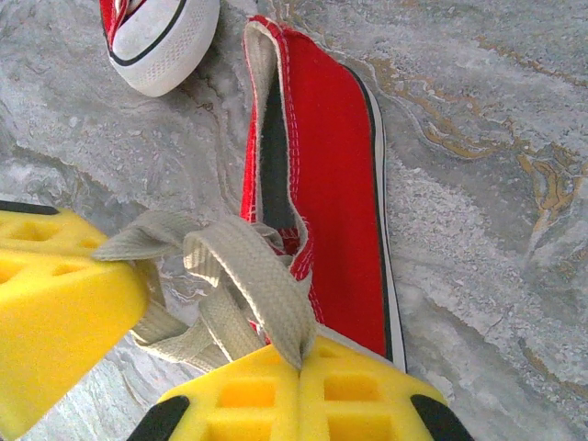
The spot at x=265, y=216 is less than 30 centimetres from camera, true? (Y/N)
Y
camera distance: the spot at x=12, y=249 less than the shoe @ x=331, y=183? (Y/N)
Y
distance camera the spot at x=309, y=28
In centimeters, please. Number only.
22.3
farther from camera: the spot at x=10, y=266 than the spot at x=347, y=139? (Y/N)
N
How far does the camera sit from the spot at x=117, y=38 in centimeters? Number only.
23.6
So how far is the shoe @ x=331, y=183 from the spot at x=208, y=23 in centimeters? Number only.
15.1
Checking: how far is the spot at x=117, y=38 from the spot at x=10, y=266 in centimeters? Number only.
21.1
Depth estimate for the spot at x=208, y=23, please. In centimeters, please. Number only.
22.9
